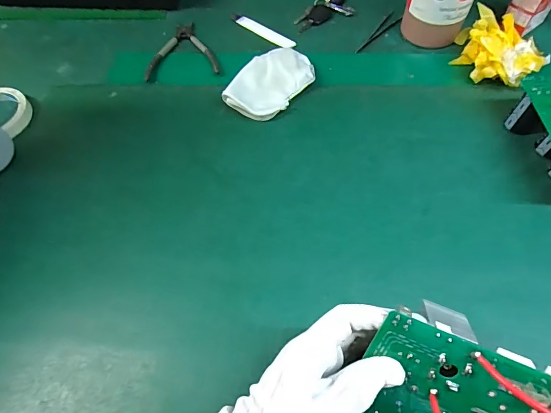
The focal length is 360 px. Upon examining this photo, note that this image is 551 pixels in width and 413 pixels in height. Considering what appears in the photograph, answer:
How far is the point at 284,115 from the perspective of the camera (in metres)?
0.490

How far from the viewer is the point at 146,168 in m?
0.476

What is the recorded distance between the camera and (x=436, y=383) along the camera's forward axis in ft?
0.825

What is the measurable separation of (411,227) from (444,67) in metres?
0.274

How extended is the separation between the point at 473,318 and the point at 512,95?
0.317 m

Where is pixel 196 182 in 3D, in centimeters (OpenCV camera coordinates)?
(-10.0, -3.0, 45.5)

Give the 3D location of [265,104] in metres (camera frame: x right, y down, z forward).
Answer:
(-0.014, -0.137, 0.485)

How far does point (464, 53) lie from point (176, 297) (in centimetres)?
50.7

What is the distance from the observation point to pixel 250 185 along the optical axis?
0.444 meters

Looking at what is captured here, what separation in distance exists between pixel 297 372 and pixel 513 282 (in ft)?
0.874

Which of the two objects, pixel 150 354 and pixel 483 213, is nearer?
pixel 150 354

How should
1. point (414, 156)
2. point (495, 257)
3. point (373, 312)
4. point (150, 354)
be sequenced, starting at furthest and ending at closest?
1. point (414, 156)
2. point (495, 257)
3. point (150, 354)
4. point (373, 312)

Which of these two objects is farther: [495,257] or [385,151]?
[385,151]

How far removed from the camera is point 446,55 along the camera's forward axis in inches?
21.34

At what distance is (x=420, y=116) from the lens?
1.572 feet

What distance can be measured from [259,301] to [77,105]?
38.0 centimetres

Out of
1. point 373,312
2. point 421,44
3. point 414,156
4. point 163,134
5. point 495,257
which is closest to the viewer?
point 373,312

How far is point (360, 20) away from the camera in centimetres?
59.1

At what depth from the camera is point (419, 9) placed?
1.710 ft

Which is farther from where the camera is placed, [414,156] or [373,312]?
[414,156]

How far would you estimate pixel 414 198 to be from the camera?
42.0 centimetres

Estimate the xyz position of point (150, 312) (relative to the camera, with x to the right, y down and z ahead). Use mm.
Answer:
(-125, 107, 363)

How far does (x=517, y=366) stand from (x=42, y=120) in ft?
1.960
